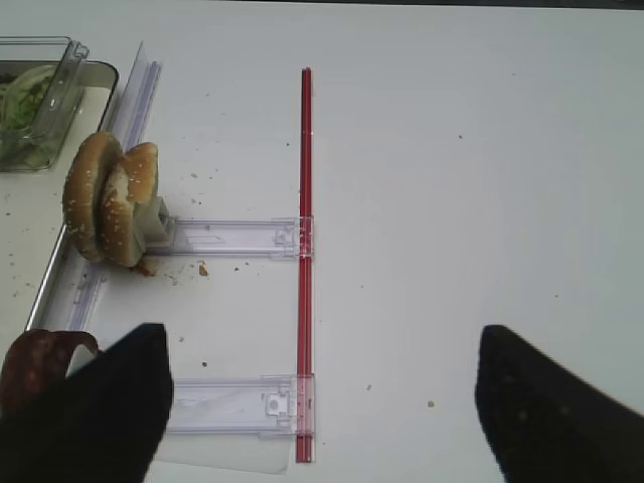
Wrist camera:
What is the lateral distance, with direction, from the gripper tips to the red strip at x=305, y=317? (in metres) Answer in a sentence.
In the left-right direction, the red strip at x=305, y=317 is displaced from the claw by 0.013 metres to the left.

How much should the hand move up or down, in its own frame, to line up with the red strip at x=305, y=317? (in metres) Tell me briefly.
The gripper should go 0.125 metres down.

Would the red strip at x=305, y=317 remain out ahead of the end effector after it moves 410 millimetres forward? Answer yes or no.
No.

